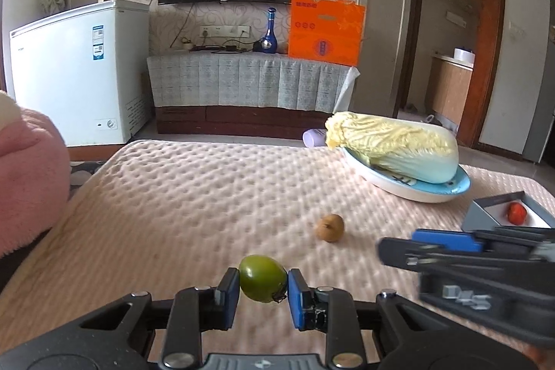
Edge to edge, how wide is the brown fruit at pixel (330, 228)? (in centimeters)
2.8
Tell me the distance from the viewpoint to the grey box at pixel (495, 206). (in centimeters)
29.0
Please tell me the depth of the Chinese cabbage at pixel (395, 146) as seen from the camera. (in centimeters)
34.2
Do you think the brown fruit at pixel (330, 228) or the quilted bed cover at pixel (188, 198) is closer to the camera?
brown fruit
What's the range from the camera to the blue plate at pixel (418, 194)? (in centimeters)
30.4
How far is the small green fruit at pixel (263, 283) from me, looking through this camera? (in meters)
0.144
